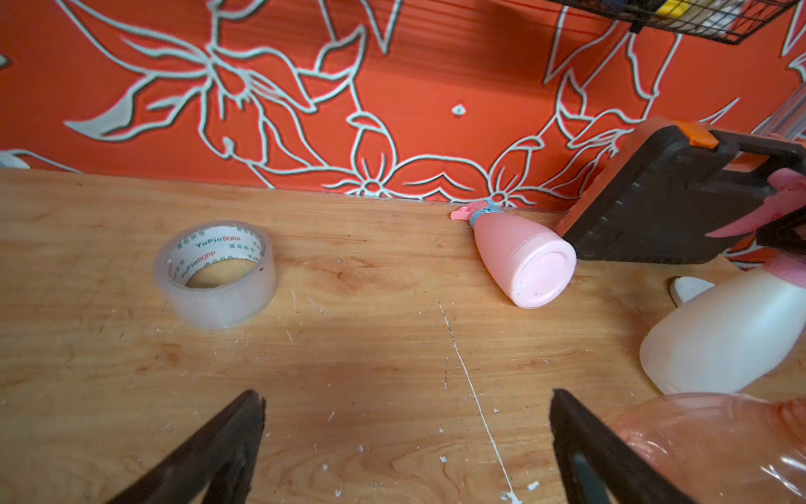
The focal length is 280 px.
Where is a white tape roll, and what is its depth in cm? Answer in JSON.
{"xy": [219, 307], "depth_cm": 24.3}
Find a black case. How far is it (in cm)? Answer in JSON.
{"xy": [670, 196], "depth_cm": 33.0}
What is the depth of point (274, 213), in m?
0.381
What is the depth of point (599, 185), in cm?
36.1
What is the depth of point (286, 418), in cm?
21.7
